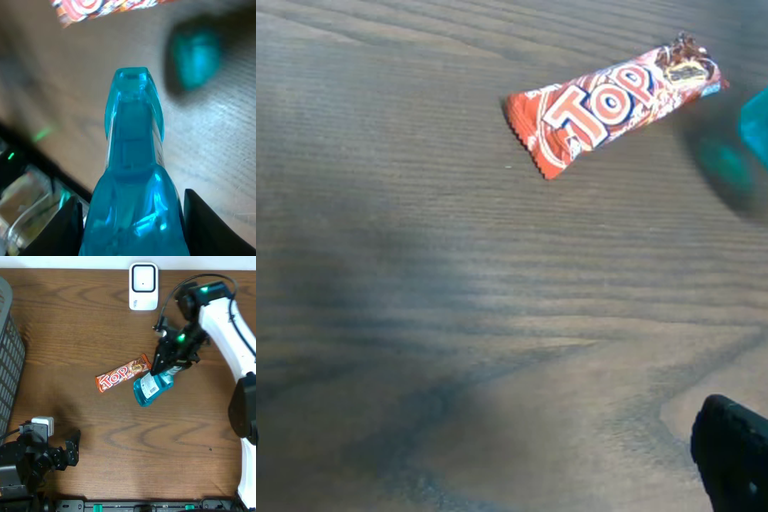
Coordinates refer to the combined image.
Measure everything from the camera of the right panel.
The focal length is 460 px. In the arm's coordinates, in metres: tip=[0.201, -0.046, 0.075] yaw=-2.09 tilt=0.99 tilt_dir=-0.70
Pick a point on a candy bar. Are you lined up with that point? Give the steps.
Candy bar: at (610, 115)
Going straight down, the gripper lands at: (405, 460)
Offset right in the image ≈ 0.100 m
Offset up in the image ≈ 0.179 m
Image right, in the arm's axes = (cos(yaw), sin(yaw)) = (cos(-2.09), sin(-2.09)) = (-0.496, -0.868)
Image up, in the arm's axes = (-sin(yaw), cos(yaw)) = (0.868, -0.496)
Move = offset right × image right + offset up × image up = 0.100 × (-0.496, -0.868) + 0.179 × (0.868, -0.496) = (0.106, -0.176) m
New position = tip + move = (0.201, -0.046) + (0.106, -0.176) = (0.307, -0.222) m
Distance to move = √(0.106² + (-0.176)²) = 0.205 m
Lined up (within 0.02 m)? 0.205 ≥ 0.02, so no
